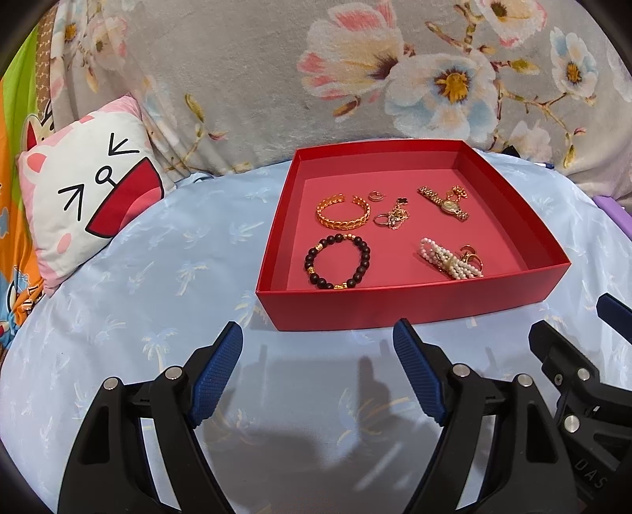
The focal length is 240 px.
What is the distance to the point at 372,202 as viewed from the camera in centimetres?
27.7

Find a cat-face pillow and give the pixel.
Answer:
(87,206)

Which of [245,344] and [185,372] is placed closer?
[185,372]

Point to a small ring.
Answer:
(375, 195)

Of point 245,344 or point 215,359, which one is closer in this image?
point 215,359

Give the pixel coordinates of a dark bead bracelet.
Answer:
(337, 260)

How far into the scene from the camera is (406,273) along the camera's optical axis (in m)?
0.20

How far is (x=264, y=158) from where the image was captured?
1.503ft

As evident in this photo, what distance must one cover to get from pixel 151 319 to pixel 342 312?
185 millimetres

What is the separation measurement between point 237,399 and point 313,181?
28.5 cm

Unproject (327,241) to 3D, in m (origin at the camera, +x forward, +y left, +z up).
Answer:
(0.232, -0.011, 0.014)

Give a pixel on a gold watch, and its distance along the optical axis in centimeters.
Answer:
(444, 203), 24.5 centimeters

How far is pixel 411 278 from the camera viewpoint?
0.19m

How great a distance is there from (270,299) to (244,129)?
0.39 m

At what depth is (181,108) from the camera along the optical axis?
1.213 ft

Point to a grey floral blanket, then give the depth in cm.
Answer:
[355,79], 32.1 cm

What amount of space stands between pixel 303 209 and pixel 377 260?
118 mm

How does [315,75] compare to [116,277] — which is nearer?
[116,277]

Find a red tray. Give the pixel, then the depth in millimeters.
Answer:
(410, 302), 139 millimeters

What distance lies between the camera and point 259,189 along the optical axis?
0.37 m

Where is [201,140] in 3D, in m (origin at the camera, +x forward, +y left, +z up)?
(0.427, 0.241, 0.244)

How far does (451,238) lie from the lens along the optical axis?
0.22m

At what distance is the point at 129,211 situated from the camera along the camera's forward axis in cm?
35.3
